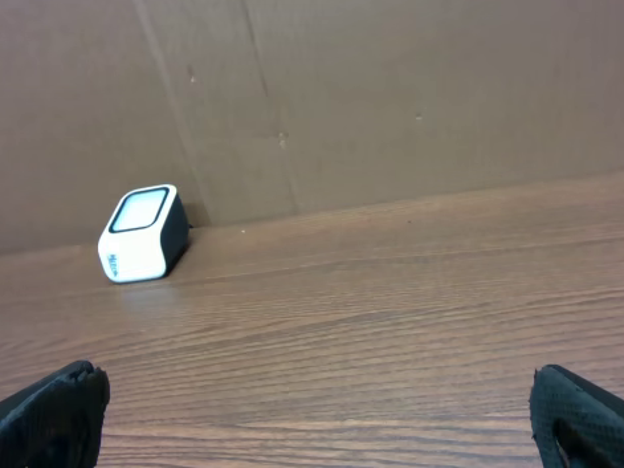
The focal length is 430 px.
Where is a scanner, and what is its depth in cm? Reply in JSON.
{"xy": [143, 236], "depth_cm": 54.7}
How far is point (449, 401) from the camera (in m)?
0.301
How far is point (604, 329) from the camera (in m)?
0.330
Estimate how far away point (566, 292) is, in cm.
37.6
